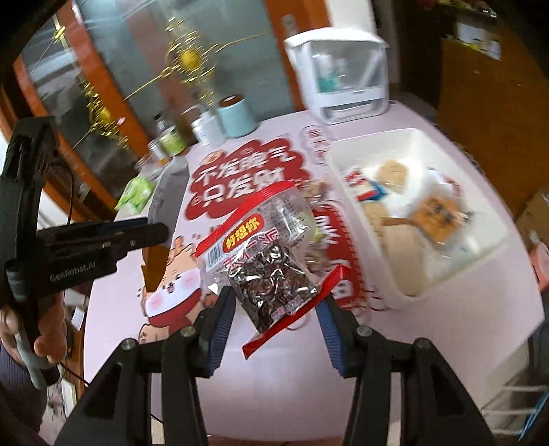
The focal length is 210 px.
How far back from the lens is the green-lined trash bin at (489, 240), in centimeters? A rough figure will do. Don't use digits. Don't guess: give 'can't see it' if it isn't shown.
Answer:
can't see it
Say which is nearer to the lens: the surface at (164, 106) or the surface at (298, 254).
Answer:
The surface at (298, 254)
